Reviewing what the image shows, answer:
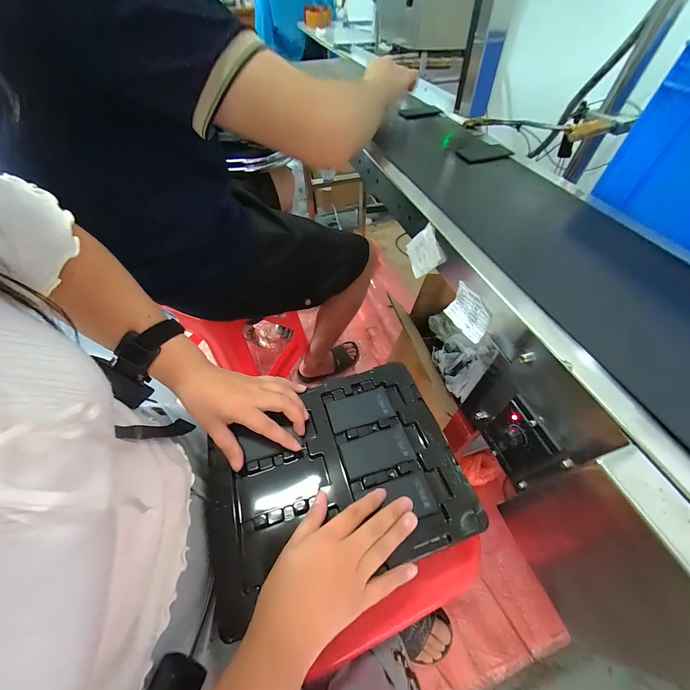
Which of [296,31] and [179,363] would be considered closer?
[179,363]

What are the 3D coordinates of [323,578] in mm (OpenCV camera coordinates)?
(-19, 204, 255)

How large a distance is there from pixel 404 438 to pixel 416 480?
4.8 cm

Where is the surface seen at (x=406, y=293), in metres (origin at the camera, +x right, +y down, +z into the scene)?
(0.324, -0.274, 1.540)

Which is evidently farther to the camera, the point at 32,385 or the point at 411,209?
the point at 411,209

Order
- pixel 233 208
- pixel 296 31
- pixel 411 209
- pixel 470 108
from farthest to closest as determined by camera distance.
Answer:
pixel 296 31 → pixel 470 108 → pixel 233 208 → pixel 411 209

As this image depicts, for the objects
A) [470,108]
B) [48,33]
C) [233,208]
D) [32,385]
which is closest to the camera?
[32,385]

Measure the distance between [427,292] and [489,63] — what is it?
0.492m

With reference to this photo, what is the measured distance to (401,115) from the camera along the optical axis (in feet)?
2.115

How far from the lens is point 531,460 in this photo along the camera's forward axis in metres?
0.306

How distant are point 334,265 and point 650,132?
58.3 cm

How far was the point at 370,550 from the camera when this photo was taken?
273 mm

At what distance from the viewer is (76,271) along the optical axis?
10.65 inches

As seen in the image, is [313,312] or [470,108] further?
[313,312]

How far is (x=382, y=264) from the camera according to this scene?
1.524 m

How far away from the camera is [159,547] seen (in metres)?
0.243

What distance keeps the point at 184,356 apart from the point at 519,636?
0.952 m

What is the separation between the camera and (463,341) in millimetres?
836

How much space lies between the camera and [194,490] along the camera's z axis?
1.048ft

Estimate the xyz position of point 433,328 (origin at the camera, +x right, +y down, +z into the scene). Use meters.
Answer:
(0.277, -0.053, 0.915)

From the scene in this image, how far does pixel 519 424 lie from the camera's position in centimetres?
30.0

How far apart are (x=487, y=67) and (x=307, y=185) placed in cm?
66.8

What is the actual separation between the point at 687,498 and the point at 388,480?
9.13 inches
